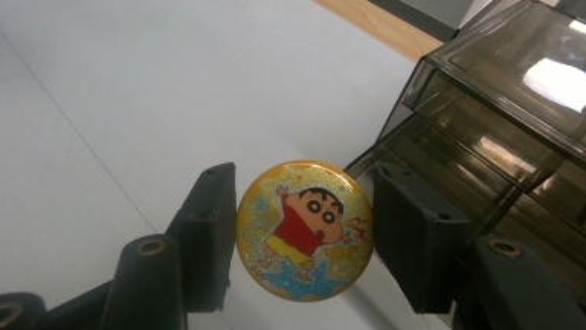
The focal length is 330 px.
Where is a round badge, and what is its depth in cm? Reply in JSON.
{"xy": [304, 226], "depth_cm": 8.3}
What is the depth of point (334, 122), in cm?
28.0
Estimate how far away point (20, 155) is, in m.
0.232
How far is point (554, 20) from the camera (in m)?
0.211
